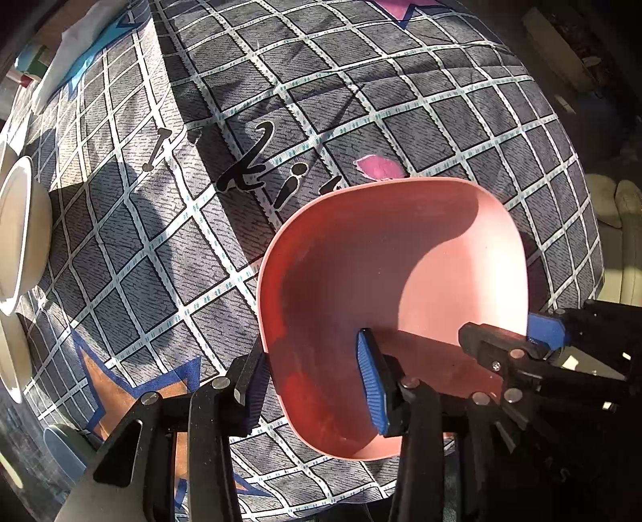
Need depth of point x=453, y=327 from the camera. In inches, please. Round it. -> It's about 4 in away.
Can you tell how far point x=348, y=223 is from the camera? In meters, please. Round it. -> 0.10 m or so.
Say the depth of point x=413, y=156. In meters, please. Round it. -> Roughly 0.11 m from the viewpoint.
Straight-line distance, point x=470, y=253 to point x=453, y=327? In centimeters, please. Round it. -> Estimated: 4 cm.
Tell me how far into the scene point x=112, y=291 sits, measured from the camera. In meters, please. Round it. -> Depth: 0.11 m.
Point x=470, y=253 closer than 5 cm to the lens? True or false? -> False
